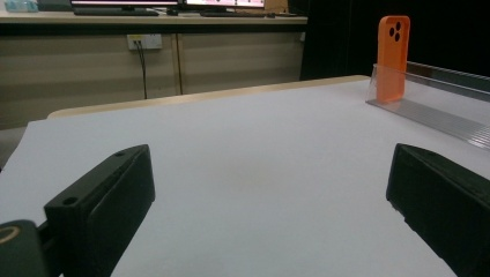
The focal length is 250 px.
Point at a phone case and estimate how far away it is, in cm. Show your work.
Position in the image: (393, 31)
Endpoints: (391, 101), (394, 17)
Apparent size = √((394 - 391)² + (101 - 17)²) = 84 px
Real size ≈ 14.8 cm
Distance = focal length · real size / apparent size = 250 · 14.8 / 84 = 44.0 cm
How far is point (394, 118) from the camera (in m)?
0.42
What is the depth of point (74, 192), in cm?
6.2
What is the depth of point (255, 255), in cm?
18.1
